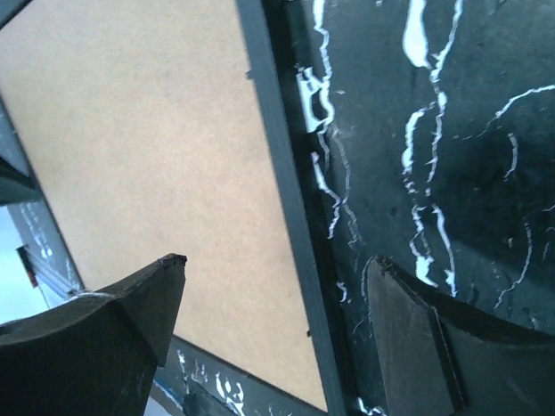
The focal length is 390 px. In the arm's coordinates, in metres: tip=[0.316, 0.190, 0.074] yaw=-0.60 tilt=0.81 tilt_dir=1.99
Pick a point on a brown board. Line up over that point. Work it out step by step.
Brown board: at (118, 70)
Going straight down, the gripper lands at: (356, 209)
Error right in the image ~ -0.196 m
Error up in the image ~ 0.050 m
Image right, in the arm's axes = (cos(yaw), sin(yaw)) = (cos(-0.60), sin(-0.60)) = (0.825, -0.565)
Image up, in the arm's axes = (-sin(yaw), cos(yaw)) = (0.565, 0.825)
Move = error right * image right + error up * image up = -0.196 * (0.825, -0.565) + 0.050 * (0.565, 0.825) = (-0.133, 0.152) m
Goal = tip + move = (0.316, 0.190) + (-0.133, 0.152) = (0.183, 0.342) m
Distance to move = sqrt((-0.133)**2 + 0.152**2) = 0.202 m
Lined up before the move (within 0.02 m)? 0.202 >= 0.02, so no
